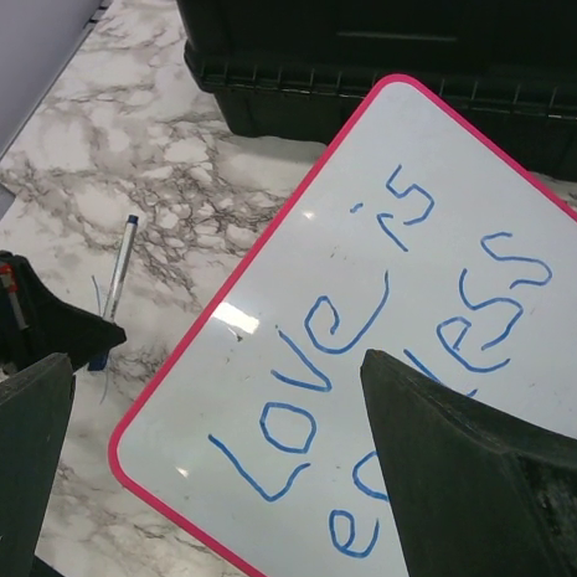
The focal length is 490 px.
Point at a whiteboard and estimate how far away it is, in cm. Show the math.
Location: (416, 247)
Endpoints: (246, 571), (540, 184)
Size in pixels = √((540 - 246)² + (571 - 184)²) = 486 px
Actual size ≈ 34.8 cm
Depth = focal length · actual size / size in pixels = 490 · 34.8 / 486 = 35.1 cm
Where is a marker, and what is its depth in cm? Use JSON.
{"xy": [107, 315], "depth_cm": 43.8}
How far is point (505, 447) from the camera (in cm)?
7.8
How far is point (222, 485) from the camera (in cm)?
30.0
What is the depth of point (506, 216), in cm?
36.0
